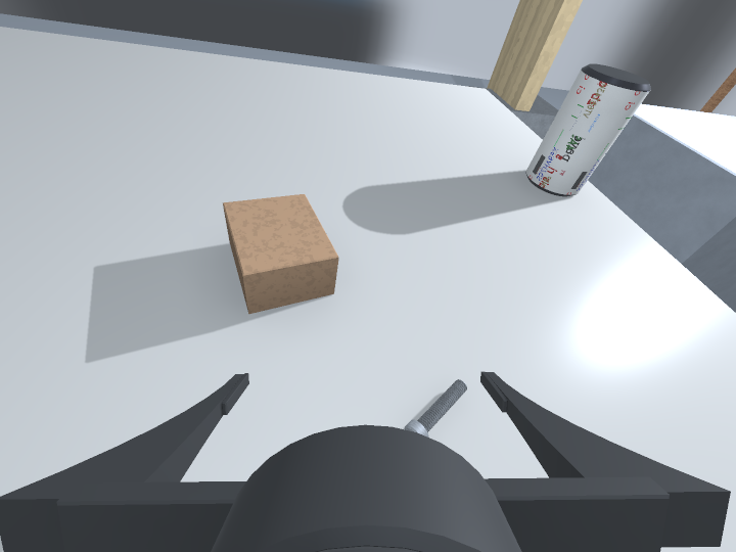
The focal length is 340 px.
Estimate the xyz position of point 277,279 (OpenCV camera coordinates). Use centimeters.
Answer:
(-5.4, 0.2, 20.2)

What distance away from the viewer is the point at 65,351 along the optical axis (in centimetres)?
18.1

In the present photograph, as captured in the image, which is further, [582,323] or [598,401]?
[582,323]

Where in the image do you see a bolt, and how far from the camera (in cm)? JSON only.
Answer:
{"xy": [438, 409], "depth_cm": 18.1}

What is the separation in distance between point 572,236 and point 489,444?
0.817 ft

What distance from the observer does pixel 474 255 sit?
294 millimetres

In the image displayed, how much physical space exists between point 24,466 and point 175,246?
14.4cm

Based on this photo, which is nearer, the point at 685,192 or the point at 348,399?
the point at 348,399

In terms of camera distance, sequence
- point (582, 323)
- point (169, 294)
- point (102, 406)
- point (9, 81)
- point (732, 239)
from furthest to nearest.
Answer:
point (732, 239) → point (9, 81) → point (582, 323) → point (169, 294) → point (102, 406)

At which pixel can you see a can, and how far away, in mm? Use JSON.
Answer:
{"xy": [586, 128], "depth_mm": 340}

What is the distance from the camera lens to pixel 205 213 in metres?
0.276

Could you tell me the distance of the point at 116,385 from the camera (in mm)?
172

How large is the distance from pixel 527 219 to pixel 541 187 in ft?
0.244

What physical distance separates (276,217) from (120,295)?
0.353ft

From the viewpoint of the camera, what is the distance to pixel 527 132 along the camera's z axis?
0.530 metres

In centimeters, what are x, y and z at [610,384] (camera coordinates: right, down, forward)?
(16.0, 7.2, 22.2)

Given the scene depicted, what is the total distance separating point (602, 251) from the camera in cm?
32.9

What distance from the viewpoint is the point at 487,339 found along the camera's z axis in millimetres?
231

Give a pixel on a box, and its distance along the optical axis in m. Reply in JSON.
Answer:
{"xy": [280, 251], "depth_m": 0.205}

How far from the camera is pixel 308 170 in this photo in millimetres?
347
